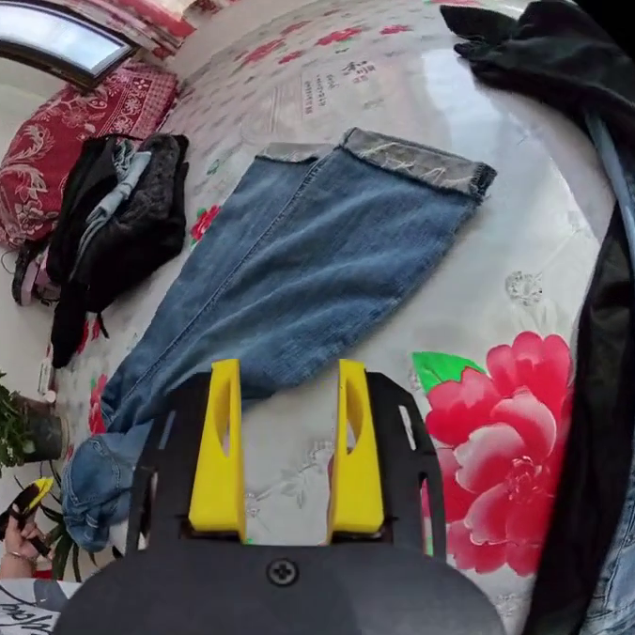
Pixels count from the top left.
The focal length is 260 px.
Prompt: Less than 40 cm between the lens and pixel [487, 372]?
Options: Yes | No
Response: Yes

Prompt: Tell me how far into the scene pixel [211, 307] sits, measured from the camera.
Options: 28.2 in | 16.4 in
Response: 16.4 in

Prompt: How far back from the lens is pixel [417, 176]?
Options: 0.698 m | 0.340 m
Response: 0.340 m

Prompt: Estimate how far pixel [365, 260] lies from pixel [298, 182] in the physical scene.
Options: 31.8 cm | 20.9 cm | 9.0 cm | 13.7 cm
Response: 20.9 cm

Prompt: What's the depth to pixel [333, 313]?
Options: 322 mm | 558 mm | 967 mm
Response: 322 mm

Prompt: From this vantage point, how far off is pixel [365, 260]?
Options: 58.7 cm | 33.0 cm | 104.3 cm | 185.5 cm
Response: 33.0 cm

